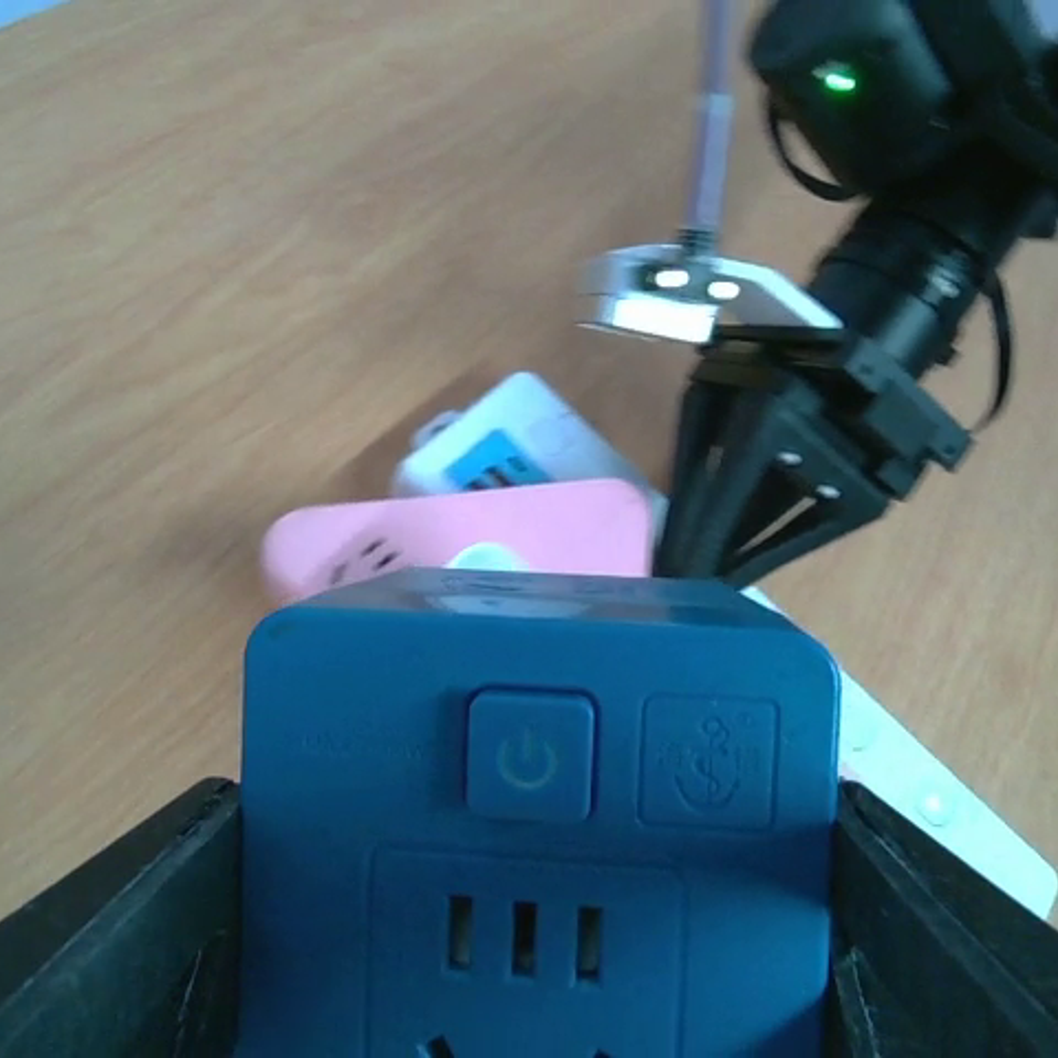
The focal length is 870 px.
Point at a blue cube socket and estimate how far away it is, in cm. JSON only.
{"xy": [541, 799], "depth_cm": 8.2}
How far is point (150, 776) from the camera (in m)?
0.286
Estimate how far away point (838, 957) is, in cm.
8.6
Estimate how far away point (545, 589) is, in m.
0.115
